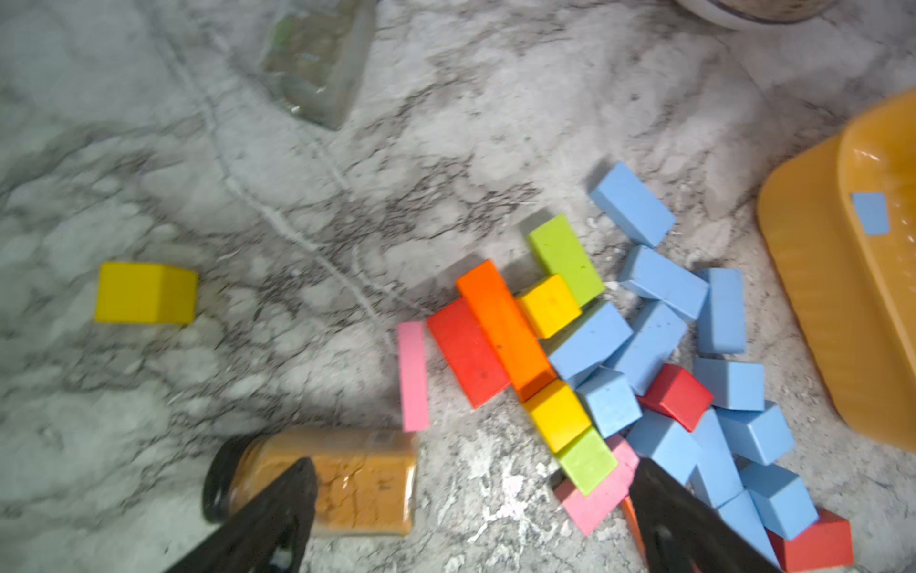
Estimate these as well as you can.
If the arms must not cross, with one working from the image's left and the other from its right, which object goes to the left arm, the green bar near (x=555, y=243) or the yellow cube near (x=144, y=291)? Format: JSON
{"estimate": "the yellow cube"}
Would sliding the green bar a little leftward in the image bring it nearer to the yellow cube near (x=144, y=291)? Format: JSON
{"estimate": "yes"}
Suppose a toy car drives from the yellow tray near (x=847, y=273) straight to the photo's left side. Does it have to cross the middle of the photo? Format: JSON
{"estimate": "yes"}
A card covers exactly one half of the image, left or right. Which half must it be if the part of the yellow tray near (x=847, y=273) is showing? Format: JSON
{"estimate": "left"}
